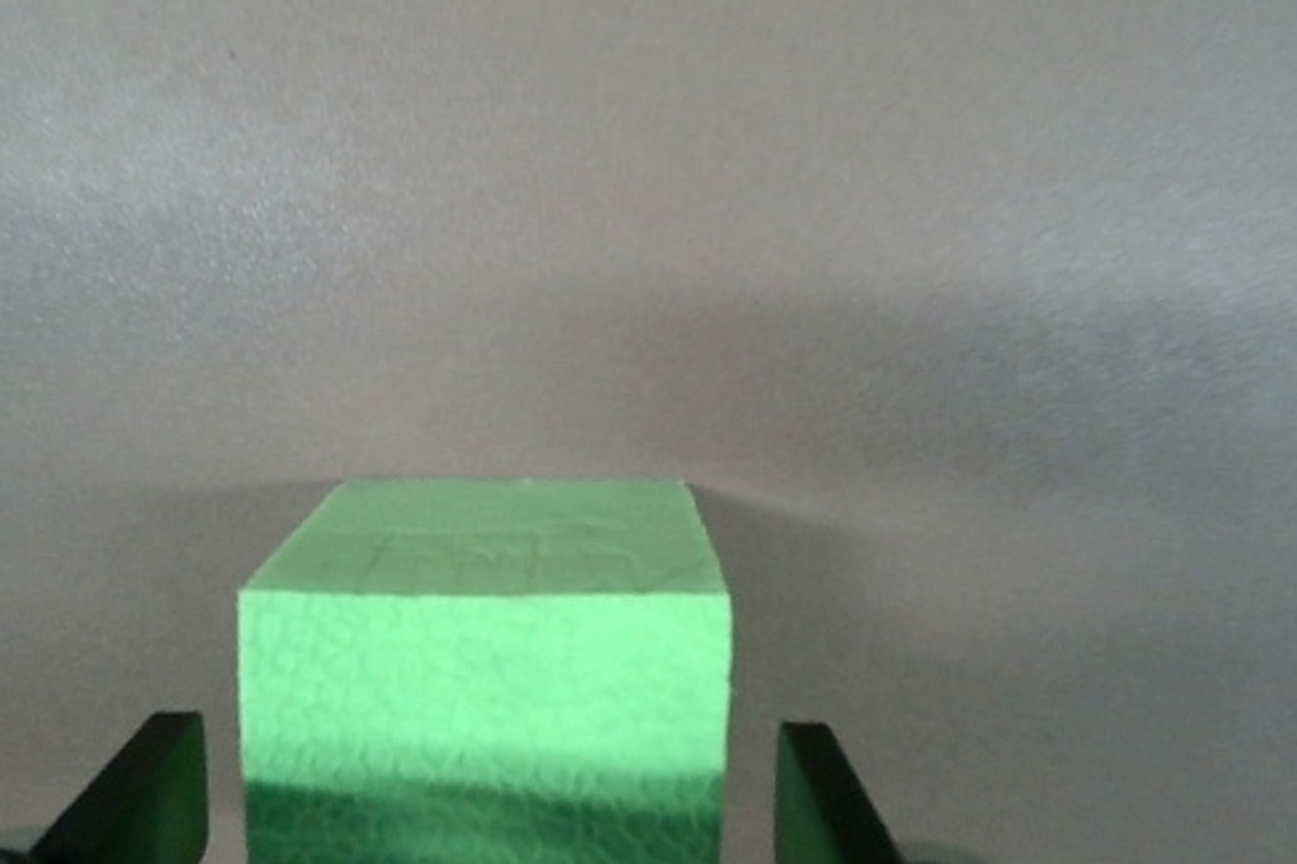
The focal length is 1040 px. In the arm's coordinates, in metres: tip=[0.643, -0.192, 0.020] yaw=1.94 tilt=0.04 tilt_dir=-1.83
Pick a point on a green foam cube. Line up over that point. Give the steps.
Green foam cube: pixel (482, 761)
Where the gripper would land: (491, 778)
Gap right in the image ≈ 0.003 m
Gap up in the image ≈ 0.018 m
Image right, in the arm's axes = (cos(yaw), sin(yaw)) = (cos(1.94), sin(1.94)) = (-0.361, 0.933)
Image up, in the arm's axes = (-sin(yaw), cos(yaw)) = (-0.933, -0.361)
Move = gap right * image right + gap up * image up = 0.003 * (-0.361, 0.933) + 0.018 * (-0.933, -0.361) = (-0.018, -0.004) m
Target = tip + move = (0.643, -0.192) + (-0.018, -0.004) = (0.625, -0.196) m
Distance to move = sqrt((-0.018)^2 + (-0.004)^2) = 0.018 m
Lined up before the move (within 0.02 m)? 0.018 < 0.02, so yes
